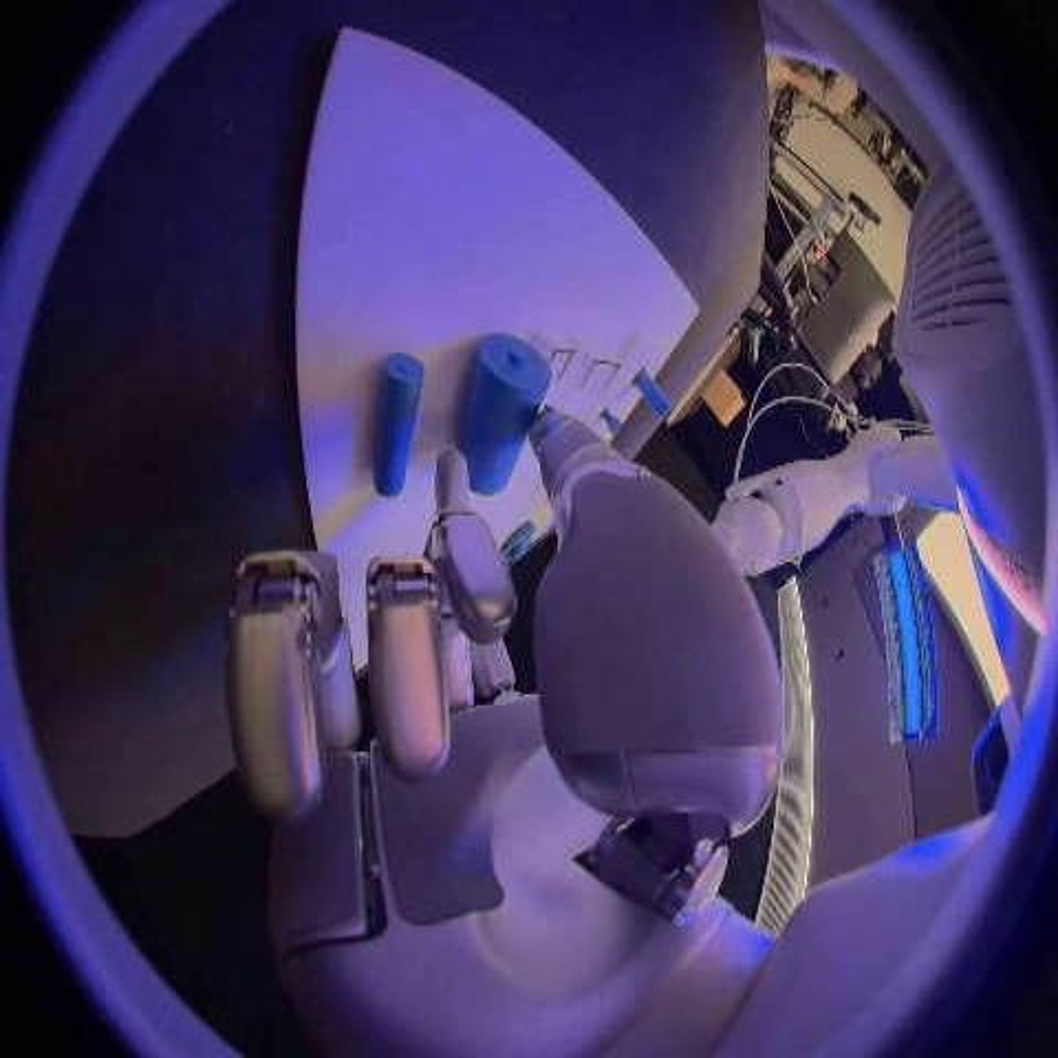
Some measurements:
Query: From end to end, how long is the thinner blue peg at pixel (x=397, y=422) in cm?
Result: 4.9
